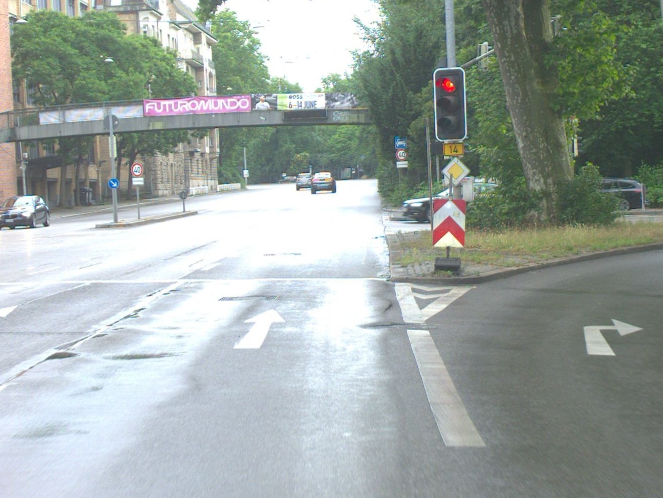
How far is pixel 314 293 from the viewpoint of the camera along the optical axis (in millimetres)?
23656

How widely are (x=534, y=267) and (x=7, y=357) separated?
1492 cm

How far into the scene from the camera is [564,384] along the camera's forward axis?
542 inches

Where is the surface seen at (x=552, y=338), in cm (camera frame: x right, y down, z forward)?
(230, 93, 1812)

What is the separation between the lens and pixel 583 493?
874 cm

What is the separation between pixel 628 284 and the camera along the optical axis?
27048 mm

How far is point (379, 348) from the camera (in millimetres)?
16371

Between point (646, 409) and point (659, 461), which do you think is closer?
point (659, 461)

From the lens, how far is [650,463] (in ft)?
31.9

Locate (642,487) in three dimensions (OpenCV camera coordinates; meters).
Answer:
(1.60, 1.21, 8.96)

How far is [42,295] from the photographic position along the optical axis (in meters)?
24.1

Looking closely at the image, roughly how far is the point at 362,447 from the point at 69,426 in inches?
85.7

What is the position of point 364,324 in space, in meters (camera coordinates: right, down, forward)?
(0.36, 0.82, 18.93)

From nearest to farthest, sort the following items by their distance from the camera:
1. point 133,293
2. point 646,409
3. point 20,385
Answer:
point 646,409 < point 20,385 < point 133,293

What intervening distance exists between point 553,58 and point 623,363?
1218 inches

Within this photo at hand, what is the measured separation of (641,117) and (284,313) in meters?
57.7

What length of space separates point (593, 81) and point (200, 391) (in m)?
34.7

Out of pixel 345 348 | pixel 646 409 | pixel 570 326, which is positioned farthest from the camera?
pixel 570 326

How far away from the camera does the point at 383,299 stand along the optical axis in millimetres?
22613

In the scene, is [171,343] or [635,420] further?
[171,343]

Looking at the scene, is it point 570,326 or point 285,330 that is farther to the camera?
point 570,326

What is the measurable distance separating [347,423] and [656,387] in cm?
344

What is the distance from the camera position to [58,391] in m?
13.0
